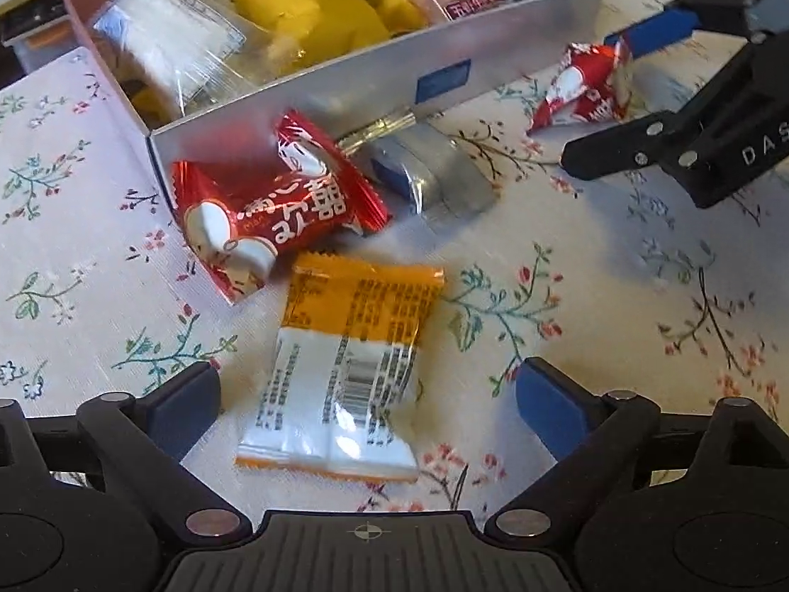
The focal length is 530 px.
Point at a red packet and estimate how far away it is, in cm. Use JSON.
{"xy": [244, 222], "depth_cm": 16.0}
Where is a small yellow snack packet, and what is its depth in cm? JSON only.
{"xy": [339, 399], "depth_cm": 14.4}
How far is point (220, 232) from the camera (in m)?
0.16
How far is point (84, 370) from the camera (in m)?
0.16
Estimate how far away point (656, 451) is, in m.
0.08
